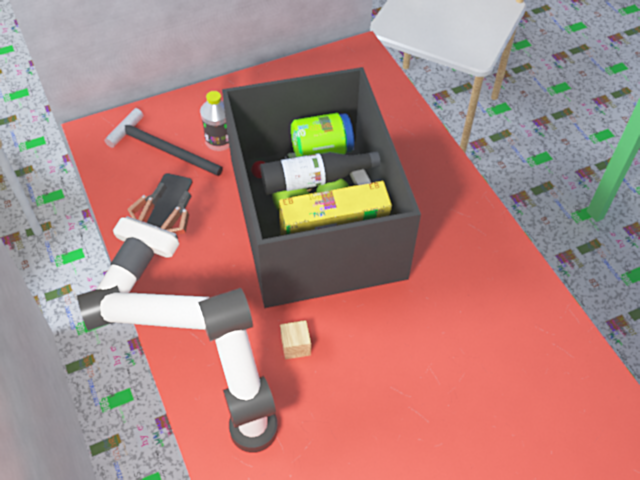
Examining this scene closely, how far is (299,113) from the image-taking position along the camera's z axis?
1.688 metres

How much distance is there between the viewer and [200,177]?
174.0 centimetres

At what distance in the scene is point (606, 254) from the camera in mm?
2642

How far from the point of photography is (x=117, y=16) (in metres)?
1.712

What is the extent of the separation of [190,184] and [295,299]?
38.0cm

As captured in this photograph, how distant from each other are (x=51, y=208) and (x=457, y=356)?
177.0 centimetres

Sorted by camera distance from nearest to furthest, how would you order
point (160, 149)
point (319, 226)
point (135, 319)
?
point (135, 319) → point (319, 226) → point (160, 149)

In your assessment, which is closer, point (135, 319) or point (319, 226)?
point (135, 319)

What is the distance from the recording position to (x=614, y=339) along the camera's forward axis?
2.453 metres

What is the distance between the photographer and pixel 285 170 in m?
1.489

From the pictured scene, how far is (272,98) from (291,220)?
1.016ft

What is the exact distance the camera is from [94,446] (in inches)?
88.14

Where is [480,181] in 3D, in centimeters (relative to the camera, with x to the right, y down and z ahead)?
(35.9, -13.1, 174.0)

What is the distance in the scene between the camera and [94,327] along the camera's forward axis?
1.348 metres

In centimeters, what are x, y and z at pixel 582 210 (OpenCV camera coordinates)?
(92.8, -10.4, 275.1)

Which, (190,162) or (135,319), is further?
(190,162)

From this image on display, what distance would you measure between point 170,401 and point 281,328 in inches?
9.56
